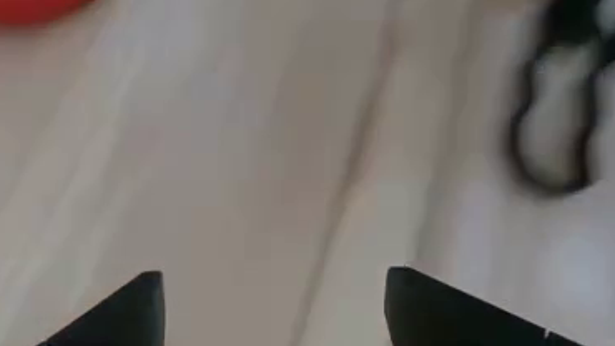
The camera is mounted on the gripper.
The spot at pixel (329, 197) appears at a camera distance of 272 millimeters.
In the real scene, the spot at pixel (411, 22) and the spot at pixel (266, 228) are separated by 160 millimeters, point to point.
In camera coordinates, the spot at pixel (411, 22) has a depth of 332 millimeters.
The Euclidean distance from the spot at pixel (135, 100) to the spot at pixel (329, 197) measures 106 millimeters.
